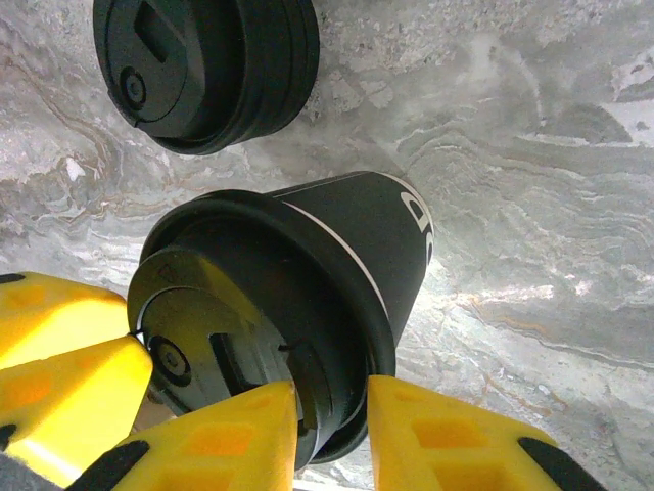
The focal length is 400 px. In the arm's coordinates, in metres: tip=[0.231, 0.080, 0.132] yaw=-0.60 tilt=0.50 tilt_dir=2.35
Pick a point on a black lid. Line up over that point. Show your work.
Black lid: pixel (209, 76)
Where the gripper would land: (333, 396)
Offset right in the image ≈ -0.082 m
Offset up in the image ≈ 0.075 m
Image right, in the arm's axes = (cos(yaw), sin(yaw)) = (cos(-0.60), sin(-0.60)) = (0.825, -0.565)
Image up, in the arm's axes = (-sin(yaw), cos(yaw)) = (0.565, 0.825)
Move = offset right × image right + offset up × image up = -0.082 × (0.825, -0.565) + 0.075 × (0.565, 0.825) = (-0.025, 0.108) m
Goal = tip + move = (0.231, 0.080) + (-0.025, 0.108) = (0.206, 0.188) m
Distance to move = √((-0.025)² + 0.108²) = 0.111 m
Lined up before the move (within 0.02 m)? 0.111 ≥ 0.02, so no
